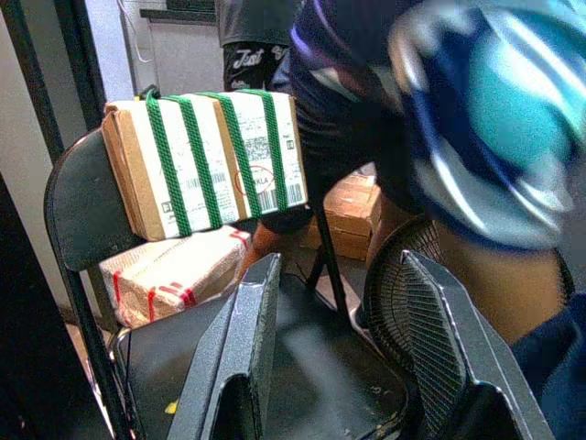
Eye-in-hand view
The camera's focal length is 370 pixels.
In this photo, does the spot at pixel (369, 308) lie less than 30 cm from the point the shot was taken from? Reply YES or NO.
NO

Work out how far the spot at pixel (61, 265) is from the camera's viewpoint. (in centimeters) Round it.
44 cm

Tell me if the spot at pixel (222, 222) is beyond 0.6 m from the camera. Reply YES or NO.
NO

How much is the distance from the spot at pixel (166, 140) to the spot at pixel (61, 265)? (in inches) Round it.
8 in

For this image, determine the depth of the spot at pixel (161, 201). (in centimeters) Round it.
43 cm

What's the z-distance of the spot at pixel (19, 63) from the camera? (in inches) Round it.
27 in

